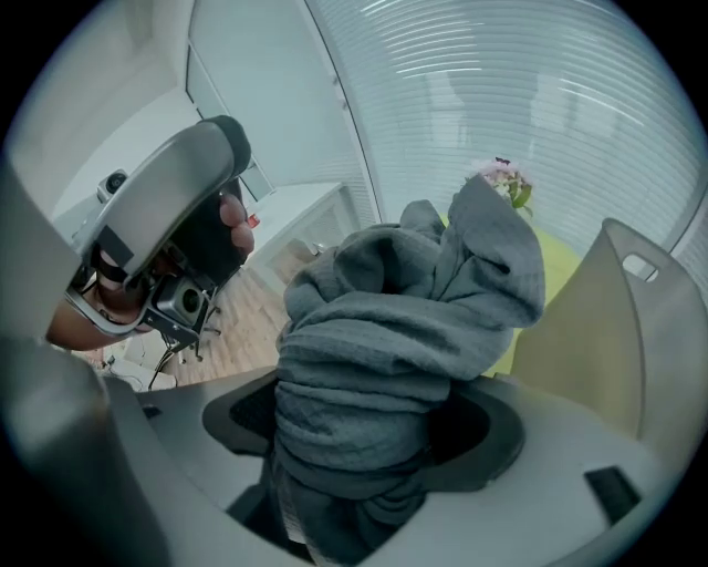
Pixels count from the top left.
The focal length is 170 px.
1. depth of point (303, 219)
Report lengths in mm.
705
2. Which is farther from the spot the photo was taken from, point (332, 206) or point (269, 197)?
point (269, 197)
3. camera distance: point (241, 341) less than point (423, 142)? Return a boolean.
false
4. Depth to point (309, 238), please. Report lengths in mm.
1673
